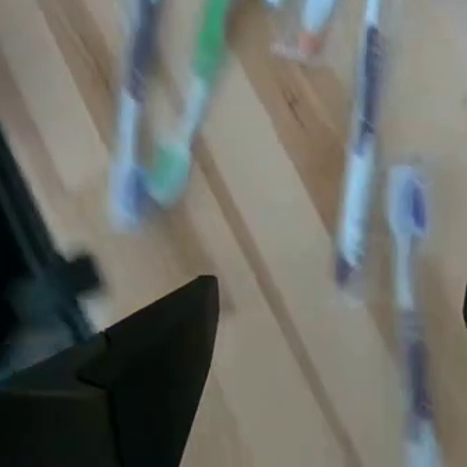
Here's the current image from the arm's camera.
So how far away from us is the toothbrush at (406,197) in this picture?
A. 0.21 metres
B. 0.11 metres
A
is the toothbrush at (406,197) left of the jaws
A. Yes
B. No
B
